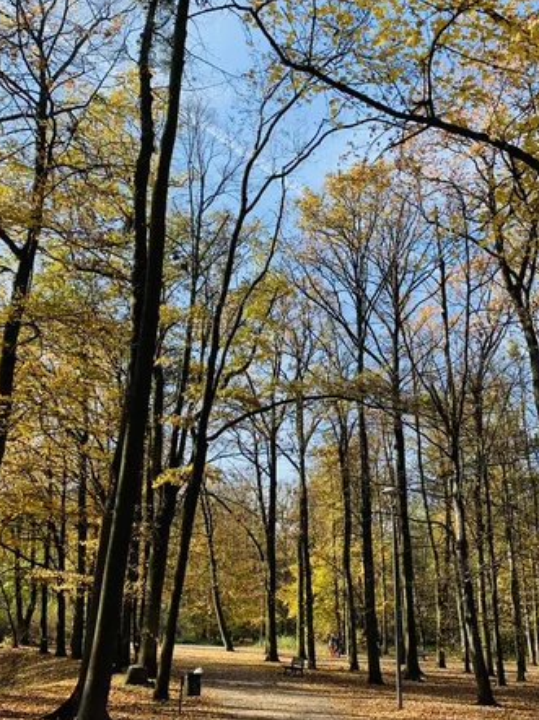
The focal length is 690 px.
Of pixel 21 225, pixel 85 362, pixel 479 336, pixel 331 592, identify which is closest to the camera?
pixel 21 225

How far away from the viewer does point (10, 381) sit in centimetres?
1199

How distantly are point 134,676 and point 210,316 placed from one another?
7720 mm

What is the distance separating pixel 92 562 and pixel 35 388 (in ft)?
27.6

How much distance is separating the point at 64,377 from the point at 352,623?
14259 mm

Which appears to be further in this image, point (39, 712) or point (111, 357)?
point (111, 357)

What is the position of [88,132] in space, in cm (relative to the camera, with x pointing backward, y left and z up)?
(-1110, 292, 368)

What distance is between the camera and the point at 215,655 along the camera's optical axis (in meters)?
27.0

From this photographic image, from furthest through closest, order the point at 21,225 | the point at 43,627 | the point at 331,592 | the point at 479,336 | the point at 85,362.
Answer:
the point at 331,592
the point at 43,627
the point at 479,336
the point at 85,362
the point at 21,225

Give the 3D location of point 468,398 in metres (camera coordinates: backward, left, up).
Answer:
(-19.48, -5.62, -1.07)

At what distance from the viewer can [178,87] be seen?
8.98 metres

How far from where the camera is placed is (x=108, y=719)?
10.1m

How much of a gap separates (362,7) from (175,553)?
21.2 m

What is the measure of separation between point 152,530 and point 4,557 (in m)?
9.30

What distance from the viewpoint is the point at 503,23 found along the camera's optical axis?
4.69 meters

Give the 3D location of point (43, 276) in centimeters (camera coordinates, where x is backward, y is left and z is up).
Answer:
(-1372, 447, 167)

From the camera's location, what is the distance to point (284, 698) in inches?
584

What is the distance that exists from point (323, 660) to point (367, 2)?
28785mm

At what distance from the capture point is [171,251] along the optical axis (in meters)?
16.4

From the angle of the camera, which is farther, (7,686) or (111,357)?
(7,686)

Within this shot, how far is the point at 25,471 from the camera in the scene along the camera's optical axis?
1503 cm

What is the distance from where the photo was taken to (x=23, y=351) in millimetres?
12933
